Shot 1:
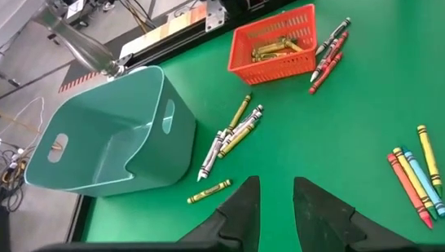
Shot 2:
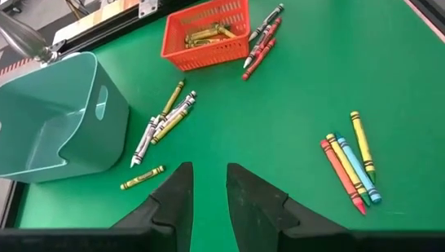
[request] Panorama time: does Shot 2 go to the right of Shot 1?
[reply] yes
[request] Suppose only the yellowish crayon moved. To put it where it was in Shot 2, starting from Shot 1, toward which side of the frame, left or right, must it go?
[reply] left
